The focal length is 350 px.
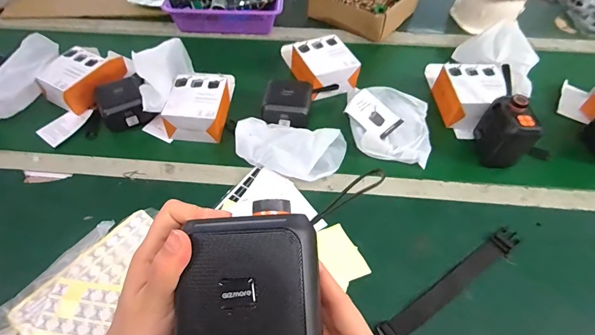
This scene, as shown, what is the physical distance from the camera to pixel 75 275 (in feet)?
1.51

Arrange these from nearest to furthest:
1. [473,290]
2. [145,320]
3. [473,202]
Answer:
[145,320]
[473,290]
[473,202]

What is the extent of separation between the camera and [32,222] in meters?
0.52

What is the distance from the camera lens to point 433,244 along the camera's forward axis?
0.54 meters

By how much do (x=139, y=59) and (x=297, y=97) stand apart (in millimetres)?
280

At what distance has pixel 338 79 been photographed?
2.341ft

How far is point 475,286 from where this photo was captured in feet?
1.64

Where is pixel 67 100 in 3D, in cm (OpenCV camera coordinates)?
(-44.9, -13.1, 64.6)

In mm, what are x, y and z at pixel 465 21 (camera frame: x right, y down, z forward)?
(395, -346, 901)

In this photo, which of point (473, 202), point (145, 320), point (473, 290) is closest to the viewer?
point (145, 320)

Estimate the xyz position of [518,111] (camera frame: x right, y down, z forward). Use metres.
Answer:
(0.349, -0.088, 0.604)

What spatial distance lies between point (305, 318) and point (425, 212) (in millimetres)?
425

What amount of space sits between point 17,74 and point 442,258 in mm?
828

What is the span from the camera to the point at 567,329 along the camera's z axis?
472mm

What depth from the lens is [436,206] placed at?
576 millimetres

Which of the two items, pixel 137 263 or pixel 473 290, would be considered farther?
pixel 473 290

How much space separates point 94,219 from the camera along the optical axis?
508 millimetres

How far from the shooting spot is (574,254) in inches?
21.36

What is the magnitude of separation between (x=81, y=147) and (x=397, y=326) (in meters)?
0.62

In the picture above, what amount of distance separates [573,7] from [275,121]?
855mm

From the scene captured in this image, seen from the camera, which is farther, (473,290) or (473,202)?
(473,202)

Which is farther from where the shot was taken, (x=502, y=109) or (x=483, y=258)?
(x=502, y=109)

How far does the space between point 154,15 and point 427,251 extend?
0.86 m
